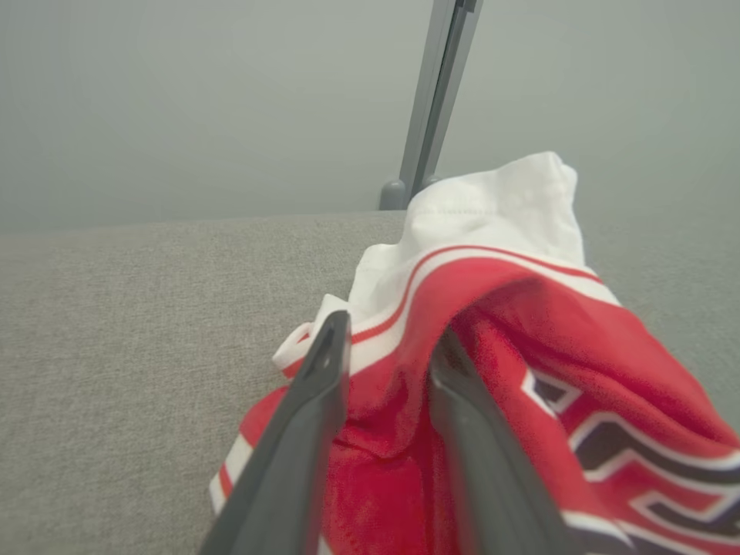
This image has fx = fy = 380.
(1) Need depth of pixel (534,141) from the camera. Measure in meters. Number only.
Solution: 0.631
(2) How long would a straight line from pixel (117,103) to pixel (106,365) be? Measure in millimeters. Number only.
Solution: 391
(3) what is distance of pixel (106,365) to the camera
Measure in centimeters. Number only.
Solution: 17.1
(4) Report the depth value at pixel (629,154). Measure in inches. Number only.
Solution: 27.6
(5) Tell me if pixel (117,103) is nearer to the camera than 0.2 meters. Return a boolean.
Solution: false
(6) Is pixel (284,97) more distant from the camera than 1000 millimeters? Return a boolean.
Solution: false
